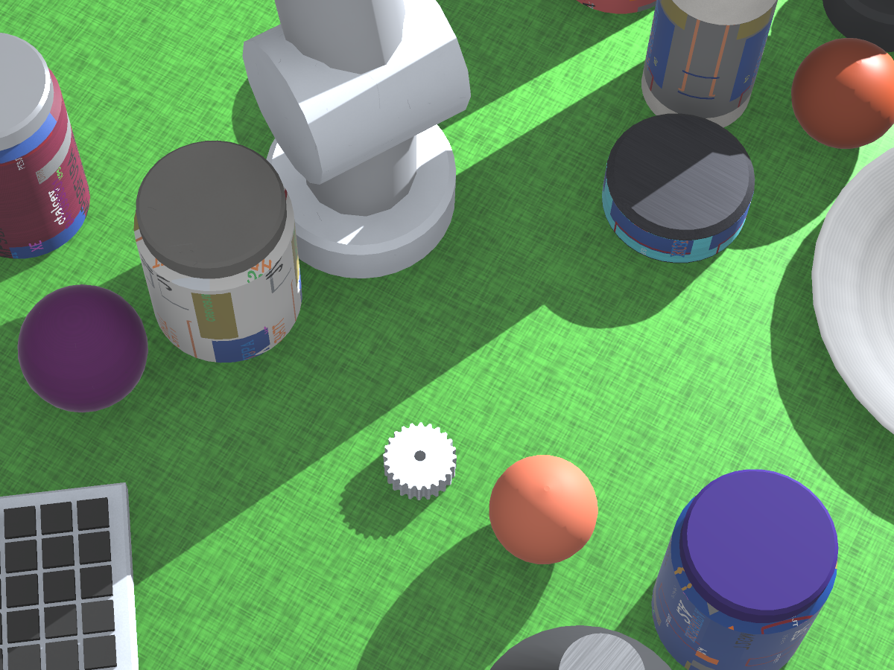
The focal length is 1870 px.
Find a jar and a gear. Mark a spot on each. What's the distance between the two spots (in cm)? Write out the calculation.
Jar: pixel (219, 251), depth ≈ 94.9 cm
Gear: pixel (419, 461), depth ≈ 101.6 cm
Offset across the image ≈ 15.0 cm
Depth offset = 101.6 - 94.9 = 6.7 cm
Distance = √(offset across the image² + depth offset²) = √(15.0² + 6.7²) = 16.4 cm
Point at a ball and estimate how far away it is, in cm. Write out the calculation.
Pixel: (83, 348)
Opposite edges: (18, 348), (147, 348)
Size in pixels = 147 - 18 = 129 px
Real size ≈ 6.8 cm
Distance from the camera = focal length · real size / size in pixels = 1870 · 6.8 / 129 = 98.6 cm
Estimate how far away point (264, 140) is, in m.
1.109
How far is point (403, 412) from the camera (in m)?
1.030
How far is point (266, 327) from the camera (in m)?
1.015
